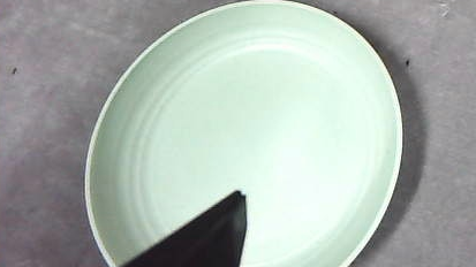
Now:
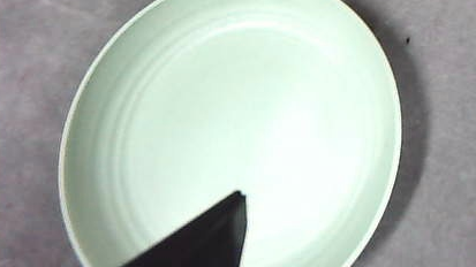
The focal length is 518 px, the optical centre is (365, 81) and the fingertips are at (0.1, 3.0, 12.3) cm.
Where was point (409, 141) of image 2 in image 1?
[409, 151]
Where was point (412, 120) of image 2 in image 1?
[411, 132]
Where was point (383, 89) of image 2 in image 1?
[385, 103]
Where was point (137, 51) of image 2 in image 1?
[161, 69]
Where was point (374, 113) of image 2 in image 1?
[377, 125]
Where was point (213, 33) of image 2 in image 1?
[232, 54]
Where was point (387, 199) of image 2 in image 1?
[388, 202]
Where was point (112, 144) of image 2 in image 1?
[134, 153]
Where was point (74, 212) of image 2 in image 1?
[98, 214]
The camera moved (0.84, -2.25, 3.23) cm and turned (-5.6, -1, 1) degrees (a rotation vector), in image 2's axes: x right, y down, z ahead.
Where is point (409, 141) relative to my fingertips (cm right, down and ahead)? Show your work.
Match in image 1: (409, 151)
Lens distortion: small
Corrected for the turn = (409, 151) rotated by (5.6, 1, -1) degrees = (418, 99)
Parallax in y = 99 − 141 = -42 px
Pixels from centre = 99 − 81 = 18 px
Depth = (focal length × move down − pixels from centre × move ahead) ÷ parallax = (518 × (-2.25) − 18 × 3.23) ÷ (-42) = (-1165.5 − 58.14) ÷ (-42) = -1223.64 ÷ (-42) = 29.1 cm
Right of the camera = (x − centre x) × depth ÷ focal length = (409 − 365) × 29.1 ÷ 518 = 2.5 cm
Down from the camera = (y − centre y) × depth ÷ focal length = (141 − 81) × 29.1 ÷ 518 = 3.4 cm
From the fingertips = (right, down, depth) − fingertips = (2.5, 3.4, 29.1) − (0.1, 3.0, 12.3) = (2.4, 0.4, 16.8) cm
Between the fingers? no
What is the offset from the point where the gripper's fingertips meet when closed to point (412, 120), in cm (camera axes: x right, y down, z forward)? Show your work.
Match in image 1: (411, 132)
Lens distortion: small
Corrected for the turn = (411, 132) rotated by (5.6, 1, -1) degrees = (420, 80)
Parallax in y = 80 − 120 = -40 px
Pixels from centre = 80 − 81 = -1 px
Depth = (focal length × move down − pixels from centre × move ahead) ÷ parallax = (518 × (-2.25) − (-1) × 3.23) ÷ (-40) = (-1165.5 − (-3.23)) ÷ (-40) = -1162.27 ÷ (-40) = 29.1 cm
Right of the camera = (x − centre x) × depth ÷ focal length = (412 − 365) × 29.1 ÷ 518 = 2.6 cm
Down from the camera = (y − centre y) × depth ÷ focal length = (120 − 81) × 29.1 ÷ 518 = 2.2 cm
From the fingertips = (right, down, depth) − fingertips = (2.6, 2.2, 29.1) − (0.1, 3.0, 12.3) = (2.5, -0.8, 16.8) cm
Between the fingers? no
